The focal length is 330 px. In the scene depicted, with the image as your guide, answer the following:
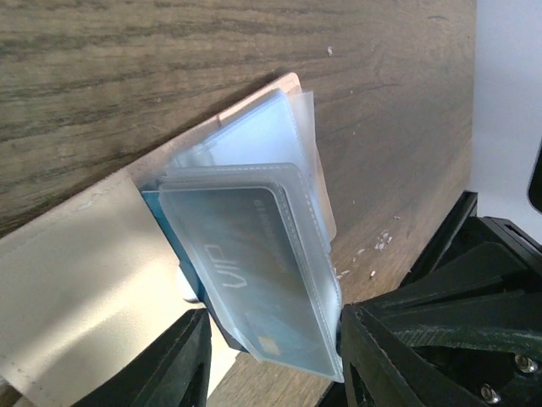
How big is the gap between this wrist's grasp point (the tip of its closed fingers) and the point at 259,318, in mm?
30

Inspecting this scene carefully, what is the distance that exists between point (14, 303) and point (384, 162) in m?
0.26

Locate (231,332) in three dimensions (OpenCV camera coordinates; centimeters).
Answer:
(-1.8, 5.4, 14.1)

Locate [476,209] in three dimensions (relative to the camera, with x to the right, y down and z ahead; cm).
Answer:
(38.6, 0.5, 63.0)

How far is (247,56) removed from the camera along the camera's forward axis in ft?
0.49

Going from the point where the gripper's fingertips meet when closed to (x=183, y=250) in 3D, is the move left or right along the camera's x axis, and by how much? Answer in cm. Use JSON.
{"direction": "left", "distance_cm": 3.5}

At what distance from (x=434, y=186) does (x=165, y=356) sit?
40.9 cm

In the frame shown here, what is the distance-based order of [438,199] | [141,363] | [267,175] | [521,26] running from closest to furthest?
1. [141,363]
2. [267,175]
3. [438,199]
4. [521,26]

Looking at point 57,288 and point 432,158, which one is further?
point 432,158

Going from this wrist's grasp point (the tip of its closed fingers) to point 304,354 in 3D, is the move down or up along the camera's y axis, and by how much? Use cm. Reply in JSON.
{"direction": "down", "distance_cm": 2.1}

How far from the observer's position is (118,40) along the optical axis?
106 mm

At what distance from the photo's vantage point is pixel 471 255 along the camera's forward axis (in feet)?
0.45

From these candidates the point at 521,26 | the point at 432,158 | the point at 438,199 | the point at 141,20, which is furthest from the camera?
the point at 521,26

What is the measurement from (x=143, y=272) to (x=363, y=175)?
18.3cm

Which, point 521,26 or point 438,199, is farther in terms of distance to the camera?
point 521,26

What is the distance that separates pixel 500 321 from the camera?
0.11 metres

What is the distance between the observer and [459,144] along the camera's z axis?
0.49 m

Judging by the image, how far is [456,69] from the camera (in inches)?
17.16

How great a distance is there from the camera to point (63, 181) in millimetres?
98

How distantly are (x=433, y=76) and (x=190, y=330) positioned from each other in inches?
15.08

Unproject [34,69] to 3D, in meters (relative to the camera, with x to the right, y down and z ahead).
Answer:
(-0.066, -0.037, 0.090)

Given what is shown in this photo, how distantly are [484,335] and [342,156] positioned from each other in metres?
0.14

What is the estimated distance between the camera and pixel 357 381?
0.267 ft

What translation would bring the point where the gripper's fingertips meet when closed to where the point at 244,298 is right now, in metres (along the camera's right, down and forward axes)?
(-0.012, -0.002, 0.025)

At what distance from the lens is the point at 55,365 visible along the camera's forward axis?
10.0 cm

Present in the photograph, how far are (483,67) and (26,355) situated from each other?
0.65 meters
